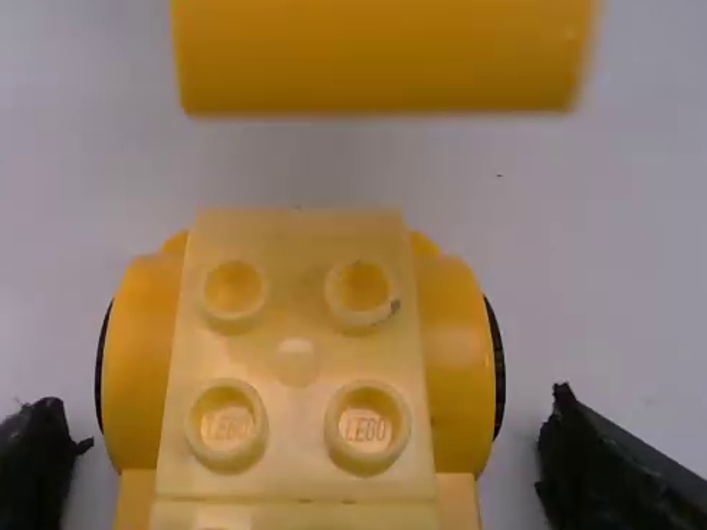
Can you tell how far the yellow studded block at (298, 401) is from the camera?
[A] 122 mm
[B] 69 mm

[B]

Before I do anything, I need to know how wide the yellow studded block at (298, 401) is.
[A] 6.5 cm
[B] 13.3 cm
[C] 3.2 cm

[C]

